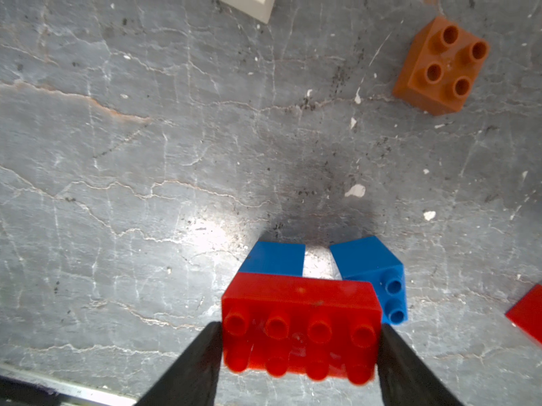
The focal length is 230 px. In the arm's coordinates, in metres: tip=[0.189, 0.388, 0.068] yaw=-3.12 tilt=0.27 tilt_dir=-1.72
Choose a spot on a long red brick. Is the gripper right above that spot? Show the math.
Long red brick: pixel (300, 303)
Where the gripper would land: (303, 333)
Error right in the image ≈ -0.002 m
Error up in the image ≈ 0.019 m
Image right, in the arm's axes = (cos(yaw), sin(yaw)) = (cos(-3.12), sin(-3.12)) = (-1.000, -0.022)
Image up, in the arm's axes = (-sin(yaw), cos(yaw)) = (0.022, -1.000)
Move = error right × image right + error up × image up = -0.002 × (-1.000, -0.022) + 0.019 × (0.022, -1.000) = (0.002, -0.019) m
New position = tip + move = (0.189, 0.388) + (0.002, -0.019) = (0.191, 0.369) m
Length of the move = √(0.002² + (-0.019)²) = 0.019 m
Lined up (within 0.02 m)? 0.019 < 0.02, so yes
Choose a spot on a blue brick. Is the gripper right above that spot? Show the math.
Blue brick: pixel (276, 258)
Where the gripper would land: (303, 333)
Error right in the image ≈ -0.014 m
Error up in the image ≈ 0.015 m
Image right, in the arm's axes = (cos(yaw), sin(yaw)) = (cos(-3.12), sin(-3.12)) = (-1.000, -0.022)
Image up, in the arm's axes = (-sin(yaw), cos(yaw)) = (0.022, -1.000)
Move = error right × image right + error up × image up = -0.014 × (-1.000, -0.022) + 0.015 × (0.022, -1.000) = (0.014, -0.015) m
New position = tip + move = (0.189, 0.388) + (0.014, -0.015) = (0.203, 0.373) m
Length of the move = √(0.014² + (-0.015)²) = 0.021 m
Lined up (within 0.02 m)? 0.021 ≥ 0.02, so no
